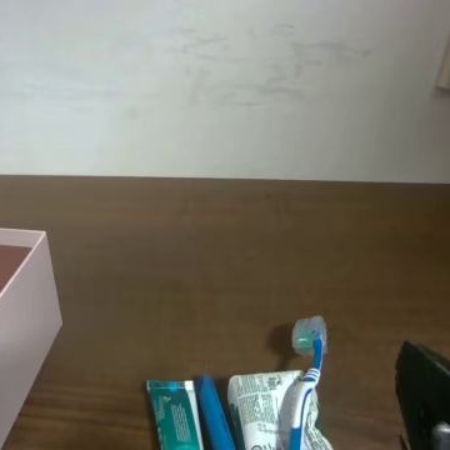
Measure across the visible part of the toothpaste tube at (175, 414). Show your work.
Real size ≈ 2.7 cm
Endpoints: (155, 418), (197, 411)
Size in the image = √((197 − 155)² + (418 − 411)²) = 43 px
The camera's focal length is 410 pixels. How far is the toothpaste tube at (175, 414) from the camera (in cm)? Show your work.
Depth = focal length × real size ÷ size in the image = 410 × 2.7 ÷ 43 = 25.7 cm
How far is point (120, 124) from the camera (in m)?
0.595
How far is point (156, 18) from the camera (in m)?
0.524
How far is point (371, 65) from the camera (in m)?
0.540
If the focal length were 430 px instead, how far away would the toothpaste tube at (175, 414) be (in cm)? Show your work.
Depth = focal length × real size ÷ size in the image = 430 × 2.7 ÷ 43 = 27.0 cm
